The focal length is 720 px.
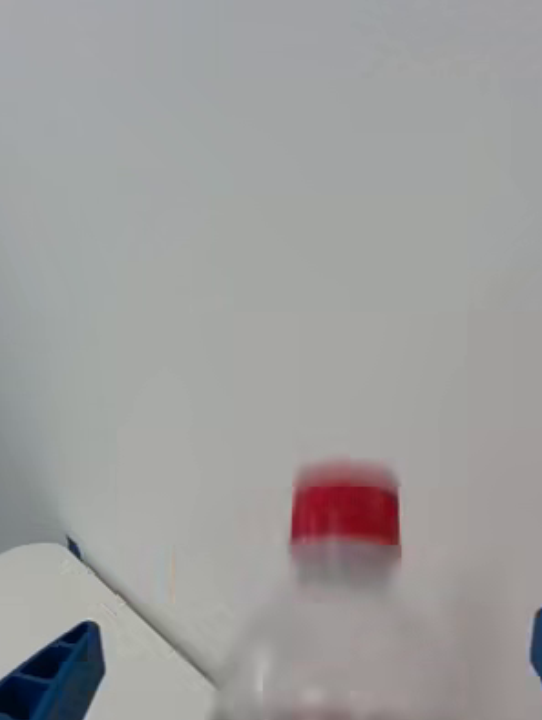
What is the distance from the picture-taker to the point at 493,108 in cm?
25.3

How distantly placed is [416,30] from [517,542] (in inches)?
8.02

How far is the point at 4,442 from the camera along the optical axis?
0.753 meters

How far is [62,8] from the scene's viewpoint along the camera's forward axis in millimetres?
443

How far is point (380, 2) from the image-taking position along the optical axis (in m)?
0.277

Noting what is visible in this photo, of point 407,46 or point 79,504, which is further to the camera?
point 79,504

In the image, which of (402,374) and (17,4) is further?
(17,4)

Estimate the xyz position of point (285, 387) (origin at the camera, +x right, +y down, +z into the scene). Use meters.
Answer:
(0.008, 0.015, 0.382)

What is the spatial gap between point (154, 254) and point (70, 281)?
12.2 centimetres

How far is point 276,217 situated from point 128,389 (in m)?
0.210

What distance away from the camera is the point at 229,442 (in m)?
0.434

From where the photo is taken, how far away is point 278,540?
16.43 inches

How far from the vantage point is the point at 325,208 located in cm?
32.6

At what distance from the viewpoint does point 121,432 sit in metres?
0.541

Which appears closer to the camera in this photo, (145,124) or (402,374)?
(402,374)

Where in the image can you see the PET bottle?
[351,702]

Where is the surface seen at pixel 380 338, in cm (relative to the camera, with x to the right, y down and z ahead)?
(4.9, -0.9, 32.1)

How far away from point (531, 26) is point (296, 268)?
0.149 metres
